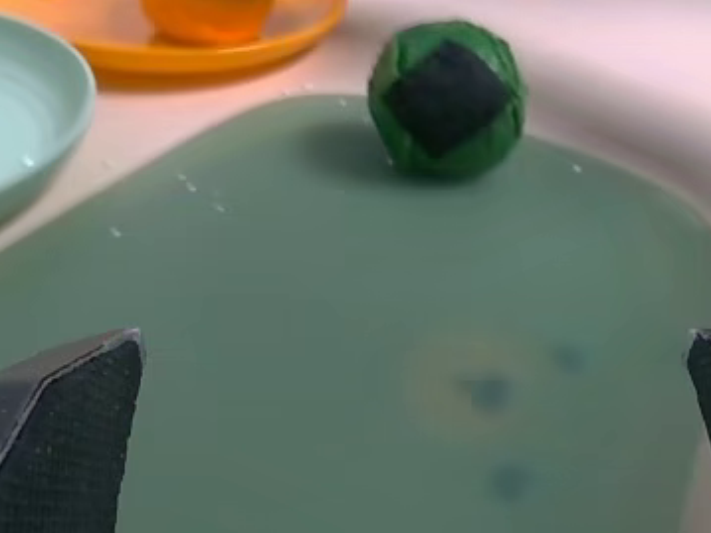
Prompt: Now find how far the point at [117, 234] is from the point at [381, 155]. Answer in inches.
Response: Roughly 4.4 inches.

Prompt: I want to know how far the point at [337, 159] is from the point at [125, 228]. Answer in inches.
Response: Roughly 3.6 inches.

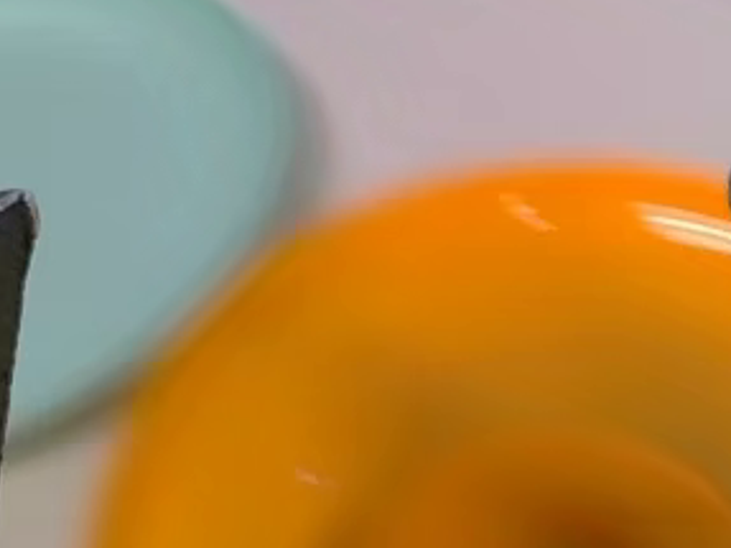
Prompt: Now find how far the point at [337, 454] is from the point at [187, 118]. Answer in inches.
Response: Roughly 4.5 inches.

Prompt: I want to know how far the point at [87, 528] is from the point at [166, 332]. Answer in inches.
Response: Roughly 1.7 inches.

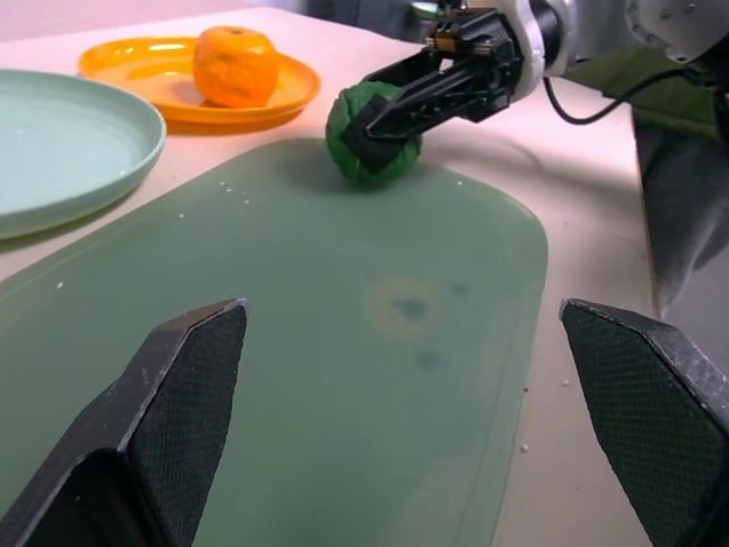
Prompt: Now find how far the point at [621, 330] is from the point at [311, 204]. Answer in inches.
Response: Roughly 8.2 inches.

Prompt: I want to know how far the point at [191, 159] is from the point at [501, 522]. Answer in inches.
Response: Roughly 10.6 inches.

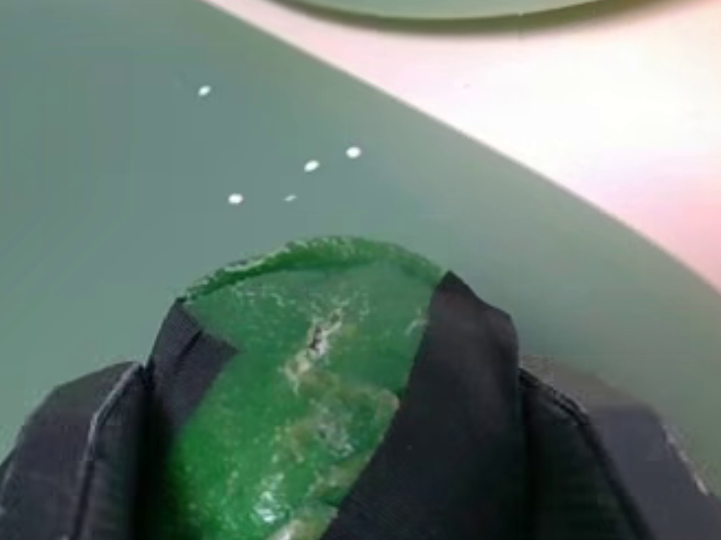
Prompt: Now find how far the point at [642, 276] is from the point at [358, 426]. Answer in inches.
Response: Roughly 4.2 inches.

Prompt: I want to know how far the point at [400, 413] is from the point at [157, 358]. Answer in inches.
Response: Roughly 1.1 inches.

